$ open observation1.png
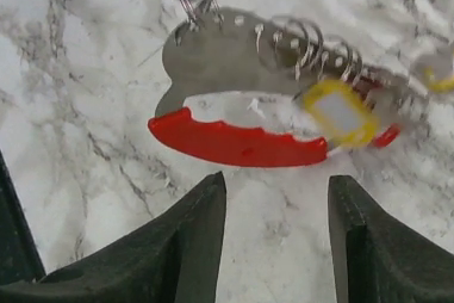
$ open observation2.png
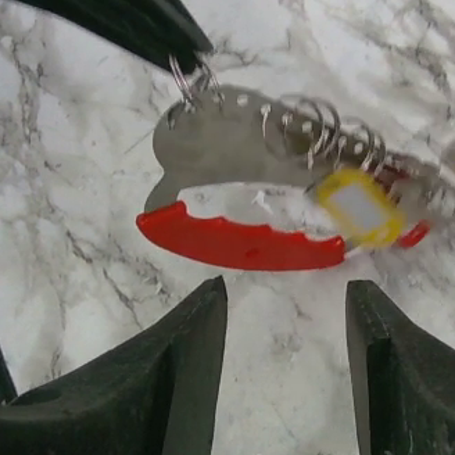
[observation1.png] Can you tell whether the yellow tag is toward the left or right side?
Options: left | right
right
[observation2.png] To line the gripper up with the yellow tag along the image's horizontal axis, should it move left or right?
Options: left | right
right
